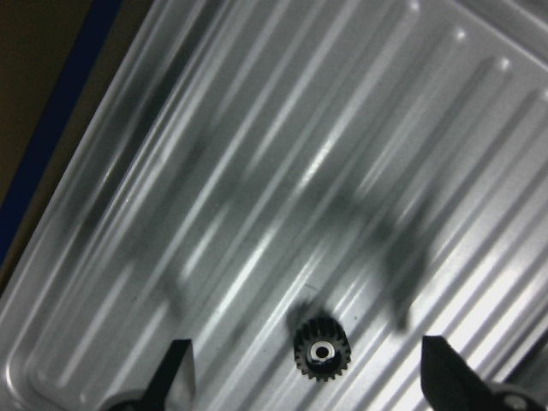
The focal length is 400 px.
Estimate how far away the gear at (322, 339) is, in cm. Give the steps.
Actual span: about 2.2 cm
Endpoints: (322, 318), (322, 379)
Span in the image = 379 - 318 = 61 px
Distance from the camera = focal length * actual span / span in the image = 400 * 2.2 / 61 = 14.4 cm
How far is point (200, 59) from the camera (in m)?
0.14
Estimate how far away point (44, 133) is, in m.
0.15
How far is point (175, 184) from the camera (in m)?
0.15
